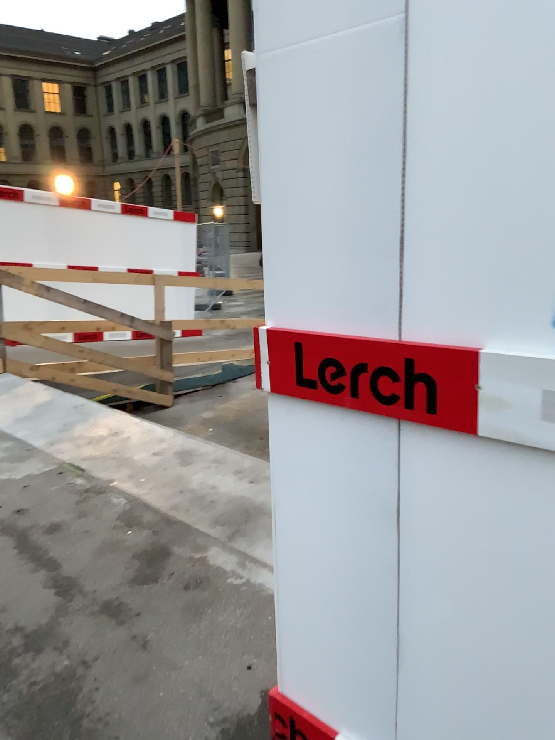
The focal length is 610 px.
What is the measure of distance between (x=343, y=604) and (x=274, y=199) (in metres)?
0.90

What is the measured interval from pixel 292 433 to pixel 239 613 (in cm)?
105

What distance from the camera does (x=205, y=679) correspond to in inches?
72.3

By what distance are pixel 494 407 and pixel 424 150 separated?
440mm

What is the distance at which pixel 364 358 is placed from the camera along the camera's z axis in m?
1.16

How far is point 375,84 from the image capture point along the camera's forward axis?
1066mm

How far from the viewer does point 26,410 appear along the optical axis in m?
4.45

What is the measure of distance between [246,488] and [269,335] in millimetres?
1860

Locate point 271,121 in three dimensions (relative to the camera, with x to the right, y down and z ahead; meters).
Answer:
(-0.01, -0.49, 1.26)

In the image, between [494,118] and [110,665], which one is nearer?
[494,118]

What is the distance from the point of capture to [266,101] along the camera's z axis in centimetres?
125

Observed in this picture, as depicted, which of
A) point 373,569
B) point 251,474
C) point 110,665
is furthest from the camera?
point 251,474

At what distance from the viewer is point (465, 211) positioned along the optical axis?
3.23 feet

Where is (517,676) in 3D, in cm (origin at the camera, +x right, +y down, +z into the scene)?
(43, 56, 109)

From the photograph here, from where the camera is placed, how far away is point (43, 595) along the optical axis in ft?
7.54

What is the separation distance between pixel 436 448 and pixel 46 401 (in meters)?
4.10

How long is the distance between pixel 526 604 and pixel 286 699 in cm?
79

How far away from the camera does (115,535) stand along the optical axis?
8.85 ft

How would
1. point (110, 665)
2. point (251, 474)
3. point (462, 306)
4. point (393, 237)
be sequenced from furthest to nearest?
point (251, 474), point (110, 665), point (393, 237), point (462, 306)

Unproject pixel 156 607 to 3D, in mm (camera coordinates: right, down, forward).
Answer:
(-428, 873, 2184)

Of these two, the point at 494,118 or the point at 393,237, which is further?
the point at 393,237

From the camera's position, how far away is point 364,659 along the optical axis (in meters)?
1.36
